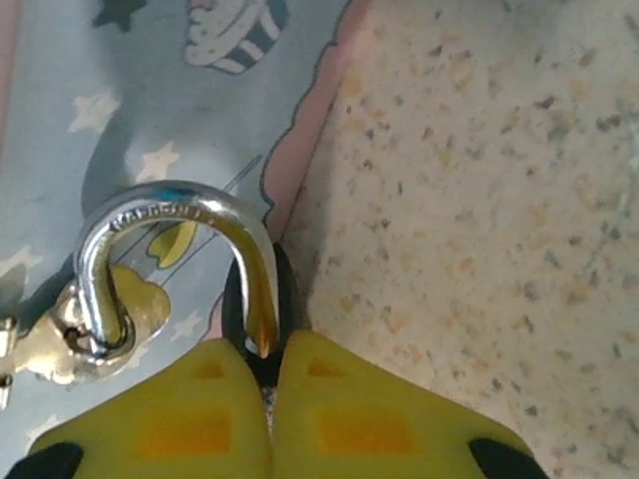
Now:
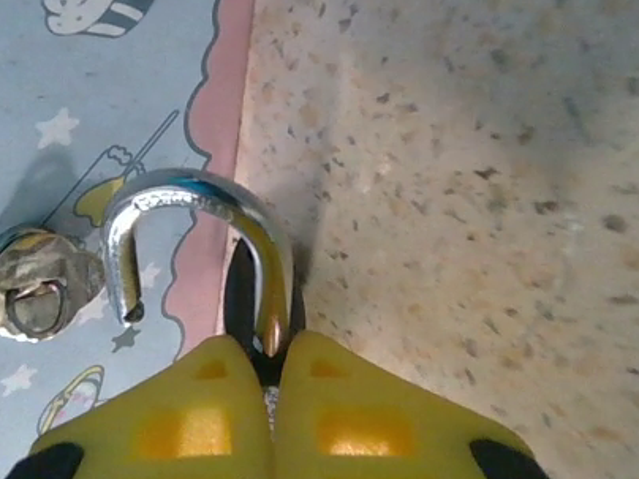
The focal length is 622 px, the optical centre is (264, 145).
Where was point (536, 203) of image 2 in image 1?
[599, 120]
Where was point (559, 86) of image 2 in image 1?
[619, 4]
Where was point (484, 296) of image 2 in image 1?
[545, 230]
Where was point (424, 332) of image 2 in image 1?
[477, 287]
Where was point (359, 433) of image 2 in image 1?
moved
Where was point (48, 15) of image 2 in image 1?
moved
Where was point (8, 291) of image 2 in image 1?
moved
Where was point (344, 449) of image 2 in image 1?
moved
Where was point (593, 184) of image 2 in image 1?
out of view
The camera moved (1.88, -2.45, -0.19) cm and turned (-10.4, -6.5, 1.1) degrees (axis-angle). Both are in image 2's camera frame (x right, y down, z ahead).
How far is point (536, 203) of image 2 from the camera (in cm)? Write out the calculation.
Same point in image 1: (599, 120)
Lens distortion: small
With the camera's turn undone = (599, 120) rotated by (10.4, 6.5, -1.1) degrees = (705, -9)
Parallax in y = -9 - 203 = -212 px
Pixels from centre = -9 - 145 = -154 px
Depth = (focal length * move down - pixels from centre * move ahead) / parallax = (622 * (-2.45) - (-154) * (-0.19)) / (-212) = (-1523.9 - 29.26) / (-212) = -1553.16 / (-212) = 7.3 cm
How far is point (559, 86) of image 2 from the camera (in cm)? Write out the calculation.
Same point in image 1: (619, 4)
Lens distortion: small
With the camera's turn undone = (619, 4) rotated by (10.4, 6.5, -1.1) degrees = (743, -147)
Parallax in y = -147 - 86 = -233 px
Pixels from centre = -147 - 145 = -292 px
Depth = (focal length * move down - pixels from centre * move ahead) / parallax = (622 * (-2.45) - (-292) * (-0.19)) / (-233) = (-1523.9 - 55.48) / (-233) = -1579.38 / (-233) = 6.8 cm
